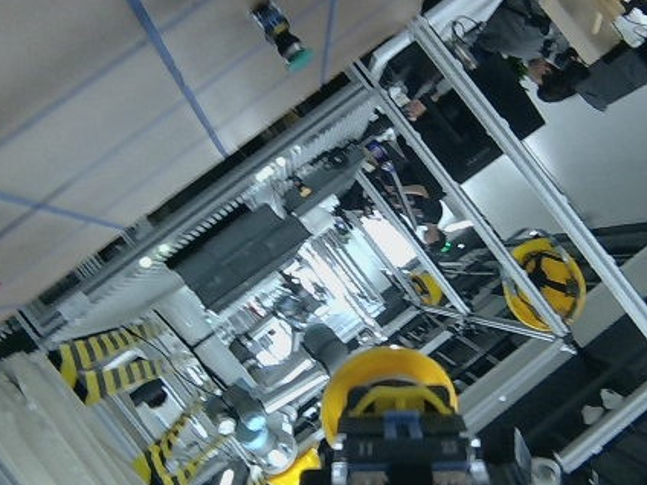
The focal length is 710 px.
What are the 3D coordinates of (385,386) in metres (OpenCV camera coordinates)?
(0.017, 0.040, 0.193)

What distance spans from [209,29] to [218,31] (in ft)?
0.086

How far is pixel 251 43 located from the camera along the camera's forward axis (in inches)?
38.50

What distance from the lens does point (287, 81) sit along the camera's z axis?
1.246 m

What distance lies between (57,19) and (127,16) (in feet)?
0.290

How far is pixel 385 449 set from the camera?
15.4 cm

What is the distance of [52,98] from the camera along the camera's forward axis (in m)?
0.749

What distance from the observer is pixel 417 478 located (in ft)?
0.491

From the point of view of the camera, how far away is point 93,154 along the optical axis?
95.0 cm

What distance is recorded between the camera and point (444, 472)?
14.6 cm

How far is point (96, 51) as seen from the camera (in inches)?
28.31

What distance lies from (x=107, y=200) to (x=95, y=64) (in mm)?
438

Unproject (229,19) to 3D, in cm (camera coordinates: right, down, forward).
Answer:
(-11.3, -27.0, 86.0)

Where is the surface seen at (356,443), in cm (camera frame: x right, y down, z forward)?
(0.7, 4.4, 15.5)

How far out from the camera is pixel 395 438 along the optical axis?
0.519 ft

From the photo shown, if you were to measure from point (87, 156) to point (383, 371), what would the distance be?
820mm
